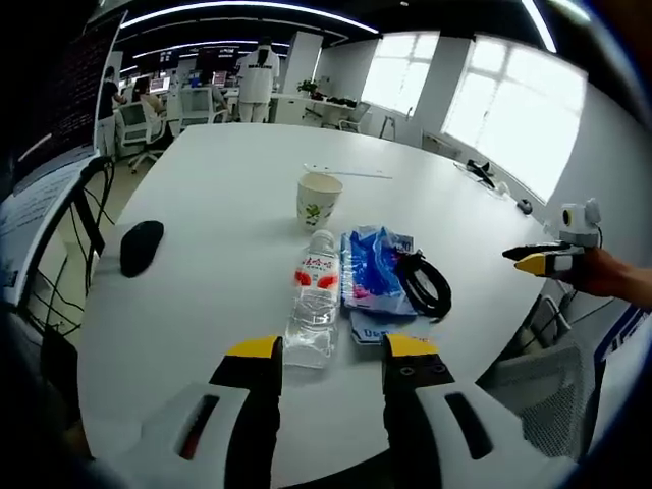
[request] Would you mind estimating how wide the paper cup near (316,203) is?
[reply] ~58 millimetres
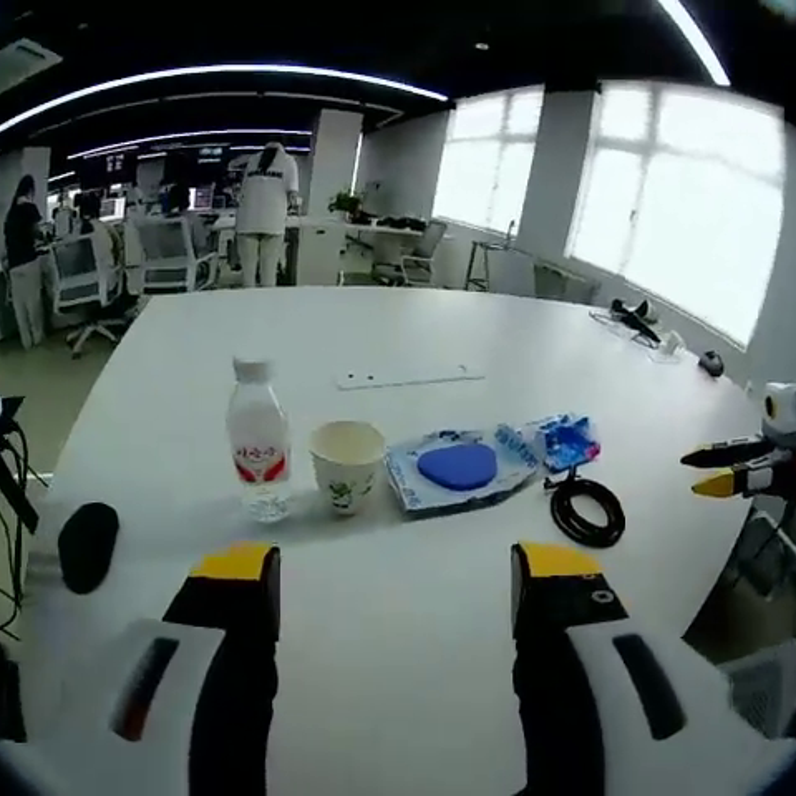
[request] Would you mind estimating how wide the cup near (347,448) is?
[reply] ~62 millimetres
